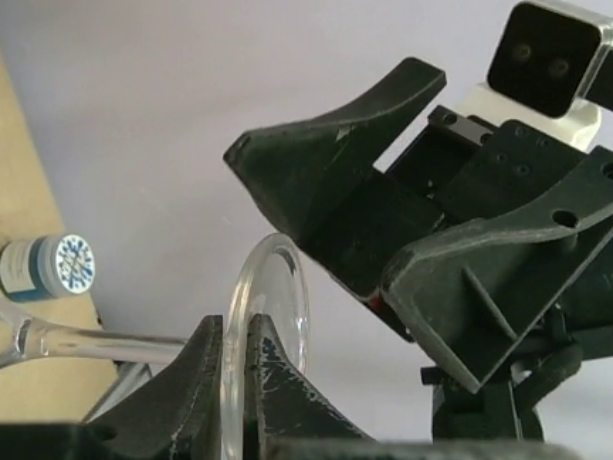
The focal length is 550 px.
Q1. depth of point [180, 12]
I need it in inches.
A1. 21.7 in.

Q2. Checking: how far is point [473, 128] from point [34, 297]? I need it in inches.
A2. 17.8 in.

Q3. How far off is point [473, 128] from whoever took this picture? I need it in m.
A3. 0.251 m.

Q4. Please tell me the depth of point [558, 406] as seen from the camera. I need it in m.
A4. 0.693 m.

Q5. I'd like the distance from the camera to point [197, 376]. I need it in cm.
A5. 9.5 cm.

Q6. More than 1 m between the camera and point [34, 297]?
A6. Nope.

